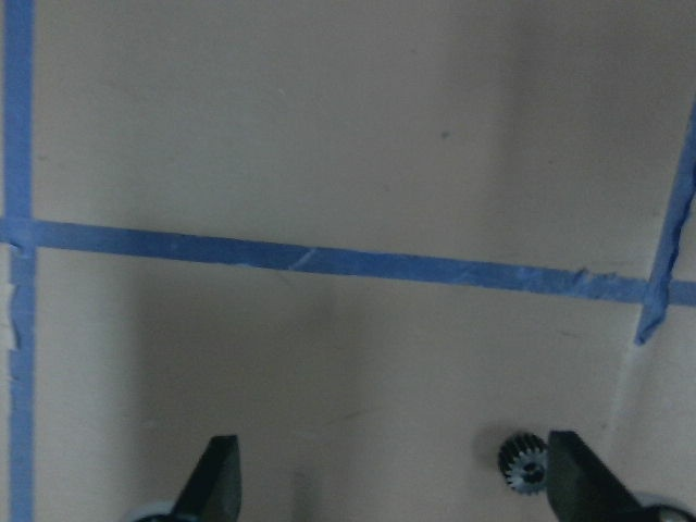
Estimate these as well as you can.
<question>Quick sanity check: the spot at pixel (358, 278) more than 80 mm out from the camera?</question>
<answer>Yes</answer>
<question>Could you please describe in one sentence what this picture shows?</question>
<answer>The picture shows a dim, pale surface marked with strips of blue tape, with a small dark toothed gear near the tips of a dark gripper at the bottom edge.</answer>
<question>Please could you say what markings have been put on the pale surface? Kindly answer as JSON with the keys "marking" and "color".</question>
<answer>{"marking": "straight strips of tape that cross each other", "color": "blue"}</answer>
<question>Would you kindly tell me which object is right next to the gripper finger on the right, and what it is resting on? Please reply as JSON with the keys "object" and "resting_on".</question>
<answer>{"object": "small toothed gear", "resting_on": "pale flat surface"}</answer>
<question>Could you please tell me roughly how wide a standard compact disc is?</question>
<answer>A standard compact disc is 12 centimetres across.</answer>
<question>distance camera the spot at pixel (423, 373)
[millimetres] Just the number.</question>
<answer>196</answer>
